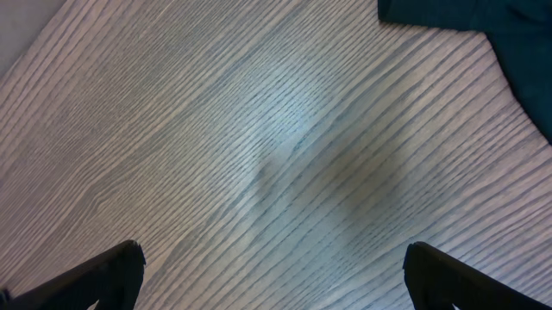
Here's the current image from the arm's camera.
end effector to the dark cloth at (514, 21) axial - 16.0 cm
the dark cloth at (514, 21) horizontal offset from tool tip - right 17.9 cm
